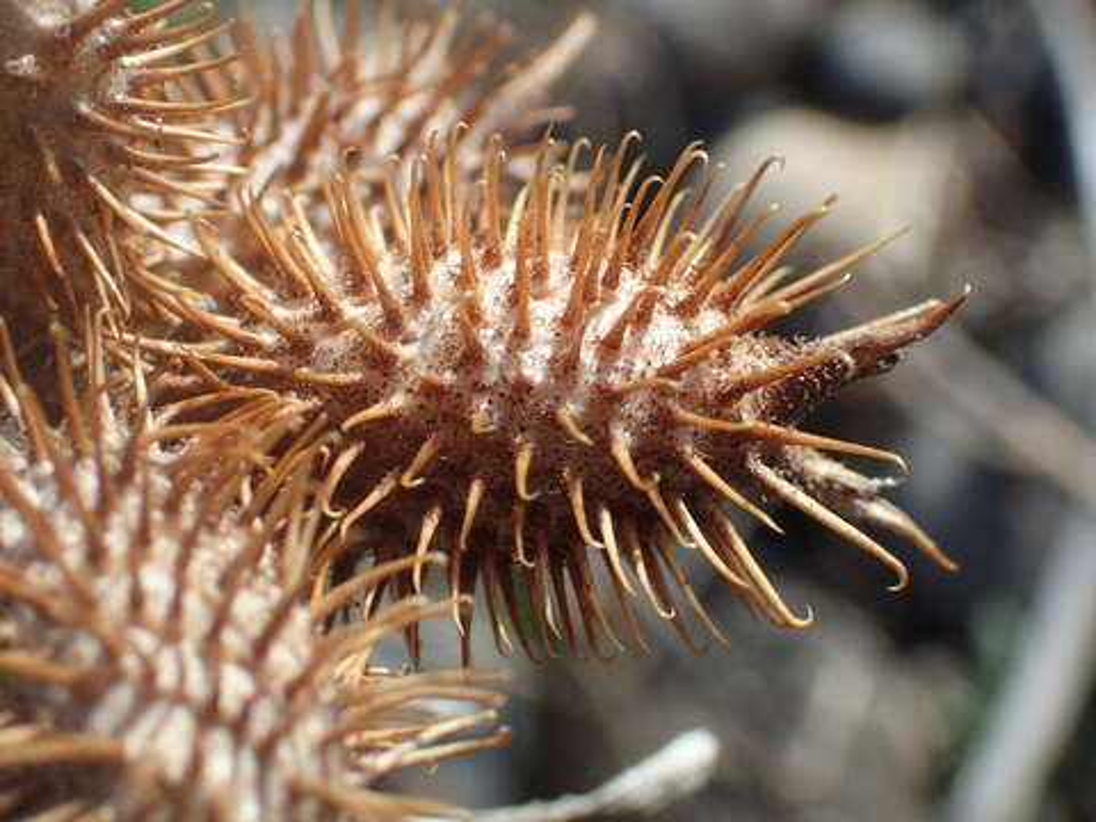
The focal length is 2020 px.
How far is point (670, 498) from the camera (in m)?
0.06
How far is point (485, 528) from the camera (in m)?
0.06
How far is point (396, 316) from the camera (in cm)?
6.2
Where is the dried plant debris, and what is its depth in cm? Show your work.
Pixel: (553, 377)
Edge pixels: (170, 295), (903, 466)
Size in pixels = √((903 - 170)² + (466 - 295)²) = 753 px
Actual size ≈ 2.3 cm
Depth = focal length × actual size / size in pixels = 2020 × 2.3 / 753 = 6.2 cm
